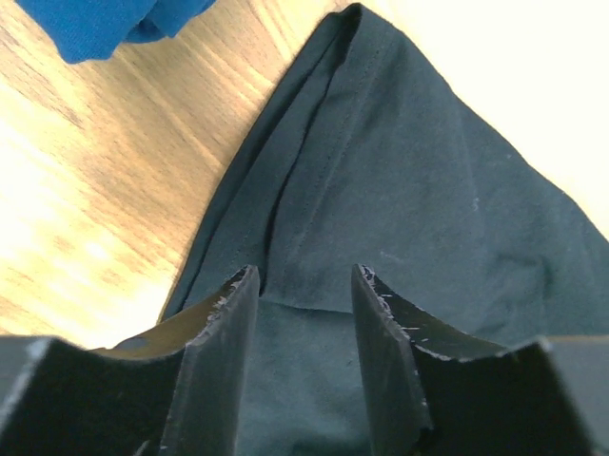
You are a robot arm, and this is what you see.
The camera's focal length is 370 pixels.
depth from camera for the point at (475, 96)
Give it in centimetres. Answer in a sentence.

The point at (475, 96) lies at roughly 21.3 cm from the camera.

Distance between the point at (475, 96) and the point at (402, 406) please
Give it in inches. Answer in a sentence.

The real-world distance between the point at (475, 96) and the point at (402, 406) is approximately 7.7 in.

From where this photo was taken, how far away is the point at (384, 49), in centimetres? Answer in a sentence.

Along the camera's viewing axis, the point at (384, 49) is 16.7 cm out.

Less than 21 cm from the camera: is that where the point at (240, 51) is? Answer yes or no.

Yes

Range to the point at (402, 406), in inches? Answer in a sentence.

Relative to the camera, the point at (402, 406) sits at a depth of 2.8 in.

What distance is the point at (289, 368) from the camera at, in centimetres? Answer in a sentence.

From the viewpoint of this photo, the point at (289, 368) is 19.7 cm away.

